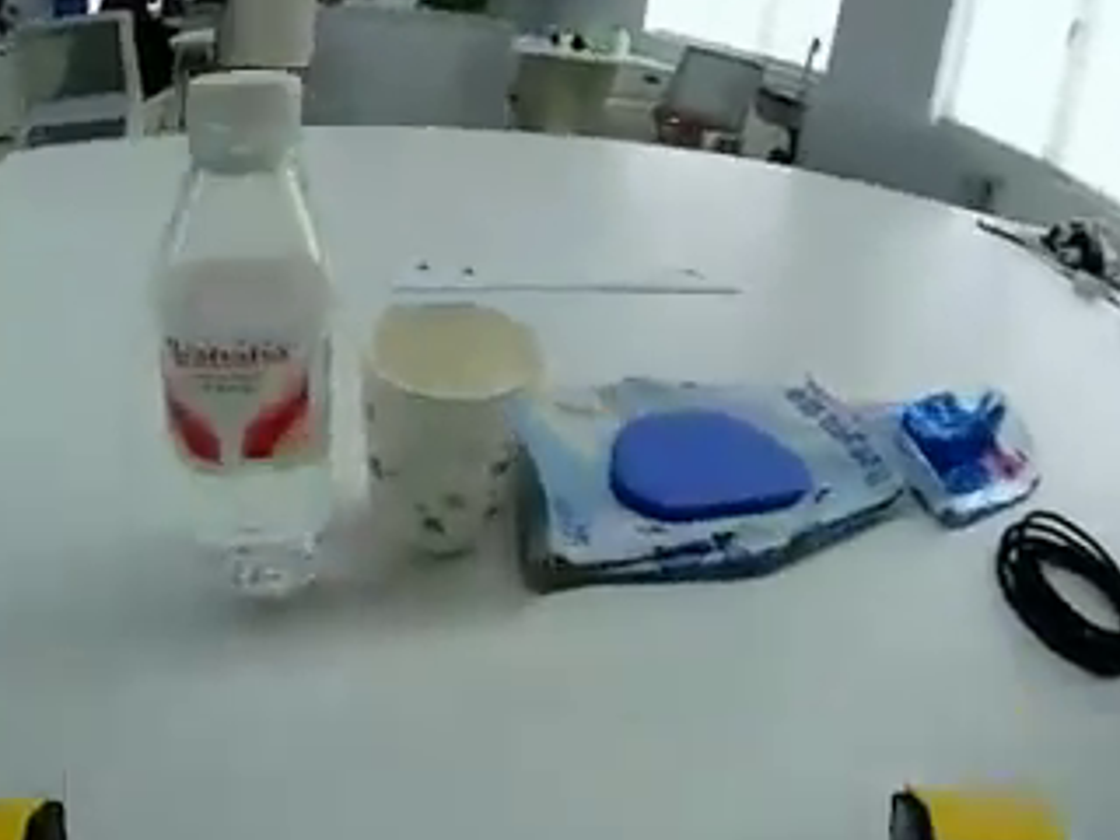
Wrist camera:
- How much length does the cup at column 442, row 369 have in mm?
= 94
